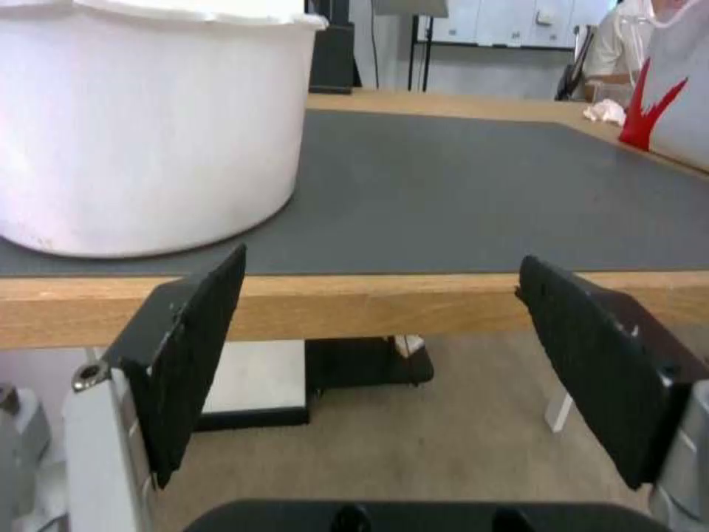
- shallower of the point at (465, 68) and the point at (617, 100): point at (617, 100)
- depth of the point at (119, 118) (millimetres): 161
- the point at (470, 236)/the point at (30, 32) farther from lens: point at (470, 236)
- the point at (557, 125) depth (from camera) (millimetres): 594
- depth at the point at (160, 72) (millimetres): 157
- the point at (617, 100) → the point at (465, 68) length (millimetres): 2454
- Distance (the point at (160, 72), the point at (557, 125)) (millimetres): 622
